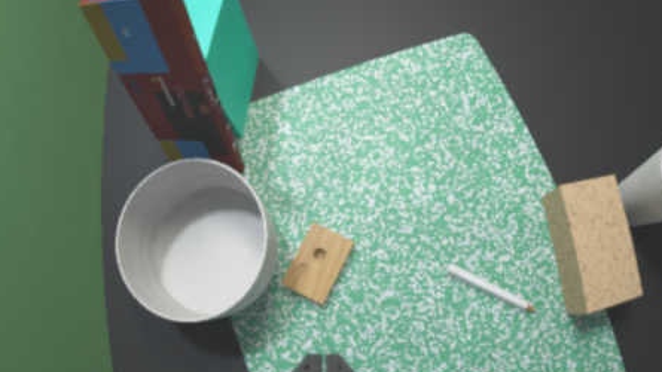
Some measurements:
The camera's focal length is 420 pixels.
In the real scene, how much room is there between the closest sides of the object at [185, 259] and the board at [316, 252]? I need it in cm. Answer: 1.0
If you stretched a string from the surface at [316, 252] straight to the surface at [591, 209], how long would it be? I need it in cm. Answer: 26.0
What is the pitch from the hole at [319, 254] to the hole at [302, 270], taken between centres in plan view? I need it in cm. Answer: 2.1
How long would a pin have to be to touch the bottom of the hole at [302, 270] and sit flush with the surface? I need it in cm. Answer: 0.4
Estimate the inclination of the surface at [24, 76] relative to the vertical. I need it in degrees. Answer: 0
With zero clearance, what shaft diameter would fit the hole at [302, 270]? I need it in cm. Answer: 1.2
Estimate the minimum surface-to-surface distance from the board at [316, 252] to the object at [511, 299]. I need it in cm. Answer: 8.8
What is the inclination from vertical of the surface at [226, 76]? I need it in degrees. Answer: 0
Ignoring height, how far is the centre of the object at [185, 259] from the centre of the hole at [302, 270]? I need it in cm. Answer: 9.0
